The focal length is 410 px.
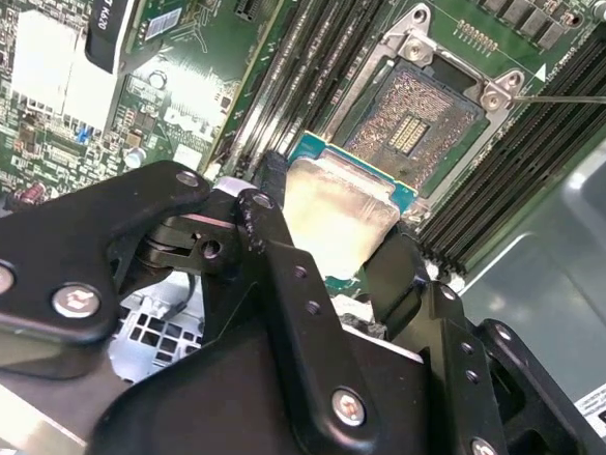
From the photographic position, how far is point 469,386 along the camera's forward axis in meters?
0.081

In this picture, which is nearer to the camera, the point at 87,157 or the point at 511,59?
the point at 511,59

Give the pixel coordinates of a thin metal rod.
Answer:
(588, 101)

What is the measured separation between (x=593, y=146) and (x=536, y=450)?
0.601ft

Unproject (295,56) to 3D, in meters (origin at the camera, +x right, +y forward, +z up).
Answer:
(-0.003, 0.188, 0.078)

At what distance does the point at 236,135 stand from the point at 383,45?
3.22 inches

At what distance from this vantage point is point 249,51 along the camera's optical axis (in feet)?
0.625

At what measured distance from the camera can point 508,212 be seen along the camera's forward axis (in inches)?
9.14

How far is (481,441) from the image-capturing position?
0.069 m

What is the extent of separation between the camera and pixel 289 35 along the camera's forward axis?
0.600ft

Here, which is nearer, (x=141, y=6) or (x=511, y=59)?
(x=141, y=6)

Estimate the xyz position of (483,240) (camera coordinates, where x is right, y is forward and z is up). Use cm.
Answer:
(10.8, 24.5, -0.8)

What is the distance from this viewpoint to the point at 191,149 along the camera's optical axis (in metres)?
0.220

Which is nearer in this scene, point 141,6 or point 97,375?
point 97,375

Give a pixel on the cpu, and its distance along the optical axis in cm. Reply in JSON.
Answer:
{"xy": [342, 217], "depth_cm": 14.3}

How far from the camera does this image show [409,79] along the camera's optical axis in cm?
19.3

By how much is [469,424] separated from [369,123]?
0.159 metres

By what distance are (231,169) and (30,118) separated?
10.5 cm

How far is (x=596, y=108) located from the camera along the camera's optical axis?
19.7cm
